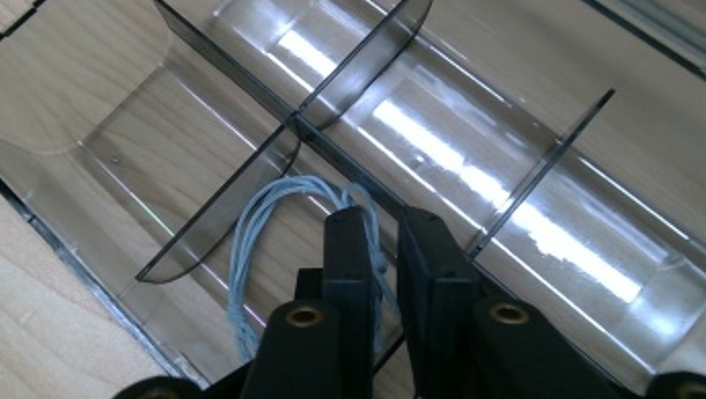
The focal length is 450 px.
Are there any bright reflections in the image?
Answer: Yes, white glare on the clear plastic
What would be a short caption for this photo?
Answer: Gripper over a clear divided tray
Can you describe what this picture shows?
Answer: A black gripper reaches towards a looped light blue cord in a clear plastic organizer with dividers, which sits on a pale wood-grain surface.
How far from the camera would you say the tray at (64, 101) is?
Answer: 150 mm.
